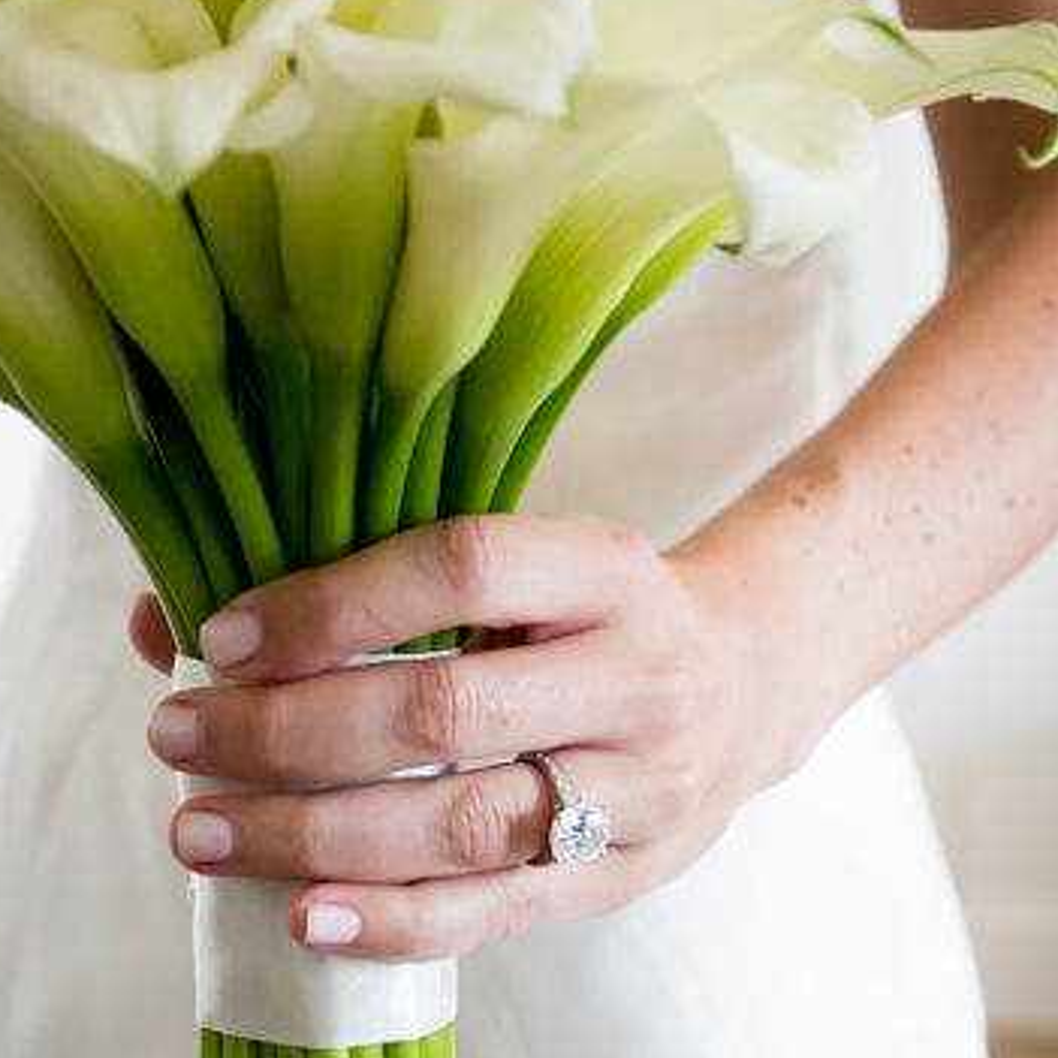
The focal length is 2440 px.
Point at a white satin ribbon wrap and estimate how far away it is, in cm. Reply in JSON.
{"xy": [287, 969], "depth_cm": 42.4}
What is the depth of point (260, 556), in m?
0.421
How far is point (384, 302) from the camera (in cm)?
40.1
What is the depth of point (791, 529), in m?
0.526
